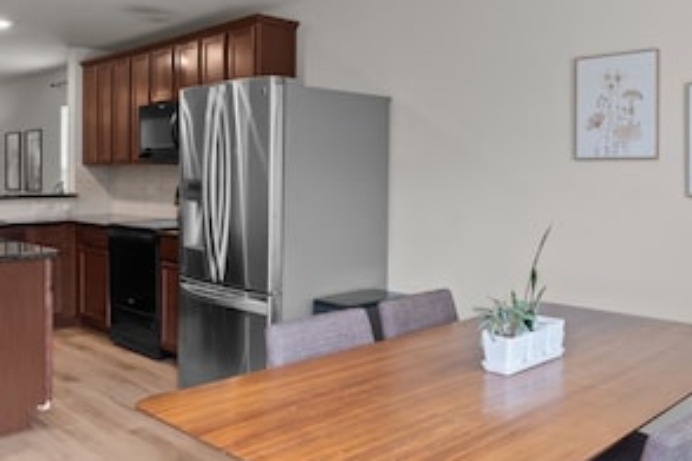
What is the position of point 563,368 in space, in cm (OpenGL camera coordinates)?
(62, -39, -196)

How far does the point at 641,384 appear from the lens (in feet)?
5.91

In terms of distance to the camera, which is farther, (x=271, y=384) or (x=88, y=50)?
(x=88, y=50)

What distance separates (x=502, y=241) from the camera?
345cm

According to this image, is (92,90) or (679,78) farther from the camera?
(92,90)

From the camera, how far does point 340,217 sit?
390 cm

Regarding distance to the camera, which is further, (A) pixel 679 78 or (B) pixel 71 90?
(B) pixel 71 90

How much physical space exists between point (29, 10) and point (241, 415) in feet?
14.2

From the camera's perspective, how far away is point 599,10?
118 inches

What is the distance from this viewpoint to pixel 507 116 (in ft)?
11.1

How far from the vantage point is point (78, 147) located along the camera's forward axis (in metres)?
6.43

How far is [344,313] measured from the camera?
2300mm

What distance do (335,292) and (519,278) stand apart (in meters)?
1.07

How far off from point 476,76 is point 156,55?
112 inches

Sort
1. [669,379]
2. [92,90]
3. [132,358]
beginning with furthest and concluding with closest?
[92,90] → [132,358] → [669,379]

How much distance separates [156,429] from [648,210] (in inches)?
102

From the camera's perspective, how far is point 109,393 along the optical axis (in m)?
4.32

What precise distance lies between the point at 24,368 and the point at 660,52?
337 centimetres

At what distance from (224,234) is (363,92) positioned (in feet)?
3.76

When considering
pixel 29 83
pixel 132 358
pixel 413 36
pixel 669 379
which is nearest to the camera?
pixel 669 379

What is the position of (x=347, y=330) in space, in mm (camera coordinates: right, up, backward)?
(15, -317, -2310)

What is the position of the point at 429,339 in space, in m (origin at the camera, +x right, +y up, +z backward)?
(0.28, -0.35, -2.31)

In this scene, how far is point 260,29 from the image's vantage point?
4459 millimetres
